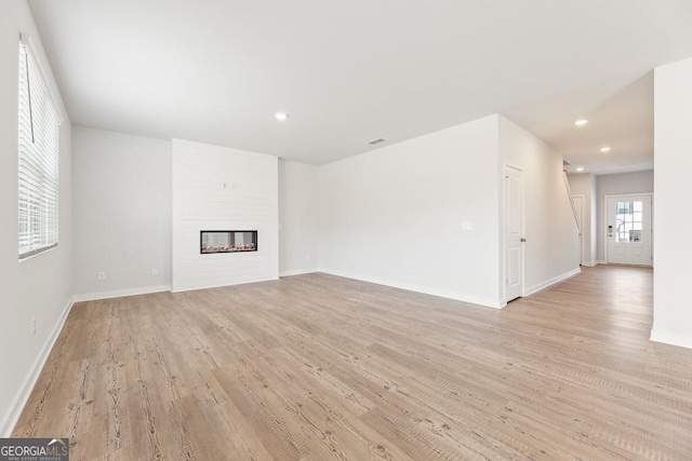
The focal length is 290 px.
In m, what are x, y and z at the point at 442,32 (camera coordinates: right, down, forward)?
(0.80, -1.63, 2.37)

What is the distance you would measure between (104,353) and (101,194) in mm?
3229

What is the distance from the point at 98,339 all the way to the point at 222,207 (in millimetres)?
3164

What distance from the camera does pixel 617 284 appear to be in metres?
5.66

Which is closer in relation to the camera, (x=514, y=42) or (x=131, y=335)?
(x=514, y=42)

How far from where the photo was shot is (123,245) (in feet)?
16.1

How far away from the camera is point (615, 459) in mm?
1415

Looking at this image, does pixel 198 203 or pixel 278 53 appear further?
pixel 198 203

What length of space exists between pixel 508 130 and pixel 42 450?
5.55 metres

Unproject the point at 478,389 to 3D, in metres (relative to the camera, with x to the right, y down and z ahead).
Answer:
(0.94, 1.13, 2.05)

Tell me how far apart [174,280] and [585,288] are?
745 centimetres

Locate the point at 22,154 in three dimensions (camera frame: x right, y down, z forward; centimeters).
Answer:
(-234, -55, 208)

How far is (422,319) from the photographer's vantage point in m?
3.62

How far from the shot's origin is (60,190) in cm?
359

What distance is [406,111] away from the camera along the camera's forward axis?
13.2ft

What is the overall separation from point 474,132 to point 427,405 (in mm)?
3849

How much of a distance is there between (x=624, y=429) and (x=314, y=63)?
3555 mm

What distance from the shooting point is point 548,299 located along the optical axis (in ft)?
14.8

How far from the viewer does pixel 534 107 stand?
3836mm

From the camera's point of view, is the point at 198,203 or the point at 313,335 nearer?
the point at 313,335

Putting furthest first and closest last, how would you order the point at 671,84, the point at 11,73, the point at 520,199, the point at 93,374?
the point at 520,199 → the point at 671,84 → the point at 93,374 → the point at 11,73

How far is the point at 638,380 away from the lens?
2.15m

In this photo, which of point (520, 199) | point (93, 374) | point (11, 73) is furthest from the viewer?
point (520, 199)
